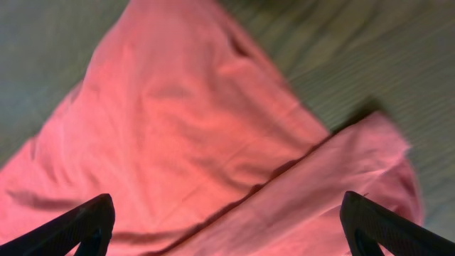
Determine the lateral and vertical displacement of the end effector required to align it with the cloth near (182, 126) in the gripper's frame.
left 46 millimetres, then down 29 millimetres
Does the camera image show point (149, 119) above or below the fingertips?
above
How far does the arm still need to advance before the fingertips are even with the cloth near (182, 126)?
149 millimetres
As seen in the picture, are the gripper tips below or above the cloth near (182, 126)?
below
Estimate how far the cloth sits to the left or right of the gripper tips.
left 46 millimetres
